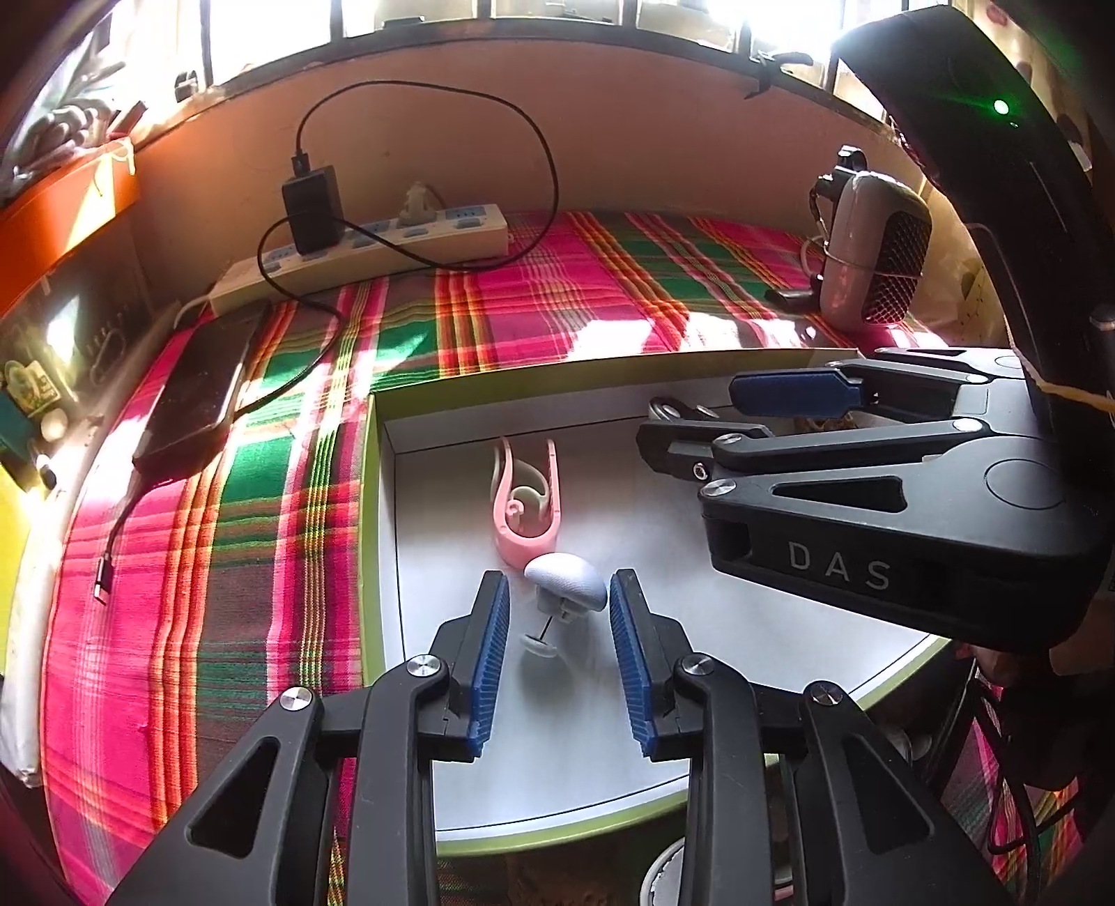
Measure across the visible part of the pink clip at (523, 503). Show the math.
Physical span ≈ 2.1 cm
Opposite edges: (493, 502), (559, 506)
Apparent span = √((559 - 493)² + (506 - 502)²) = 66 px
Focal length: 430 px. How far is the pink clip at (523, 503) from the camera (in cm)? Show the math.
Depth = focal length · physical span / apparent span = 430 · 2.1 / 66 = 13.7 cm
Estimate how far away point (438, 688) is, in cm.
7.3
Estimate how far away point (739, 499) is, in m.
0.076
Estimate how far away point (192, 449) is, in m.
0.162
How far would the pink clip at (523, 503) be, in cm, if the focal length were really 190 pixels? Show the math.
Depth = focal length · physical span / apparent span = 190 · 2.1 / 66 = 6.0 cm
